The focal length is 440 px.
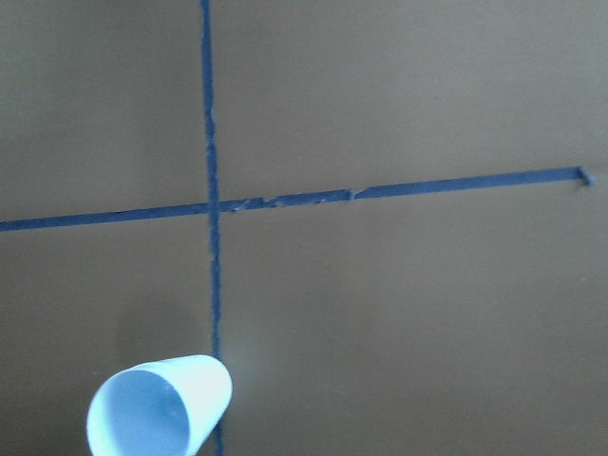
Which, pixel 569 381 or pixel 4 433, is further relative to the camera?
pixel 4 433

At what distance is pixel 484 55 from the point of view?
369 mm

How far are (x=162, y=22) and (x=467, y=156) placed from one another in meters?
0.31

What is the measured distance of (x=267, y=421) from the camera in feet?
1.24

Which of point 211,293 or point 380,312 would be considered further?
point 211,293

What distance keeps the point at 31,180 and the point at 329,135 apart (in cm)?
30.0

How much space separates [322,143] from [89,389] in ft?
1.02

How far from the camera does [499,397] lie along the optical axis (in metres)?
0.35

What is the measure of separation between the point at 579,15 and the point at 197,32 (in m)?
0.33

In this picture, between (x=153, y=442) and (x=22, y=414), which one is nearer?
(x=153, y=442)

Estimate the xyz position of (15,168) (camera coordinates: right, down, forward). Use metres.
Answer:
(-0.292, -0.058, 0.442)

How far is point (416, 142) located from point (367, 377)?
20.2 centimetres

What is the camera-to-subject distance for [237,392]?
15.12 inches

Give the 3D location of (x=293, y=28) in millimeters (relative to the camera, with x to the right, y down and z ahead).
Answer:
(-11, -181, 400)

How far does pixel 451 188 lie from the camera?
1.199 ft

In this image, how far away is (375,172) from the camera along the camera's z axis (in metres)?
0.38

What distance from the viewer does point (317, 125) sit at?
0.39 m

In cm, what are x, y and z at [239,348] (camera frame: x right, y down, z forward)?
(-5.7, 10.7, 38.7)

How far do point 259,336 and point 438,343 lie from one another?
15.1cm

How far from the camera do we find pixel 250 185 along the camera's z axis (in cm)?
39.6

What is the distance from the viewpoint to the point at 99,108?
43.0 centimetres
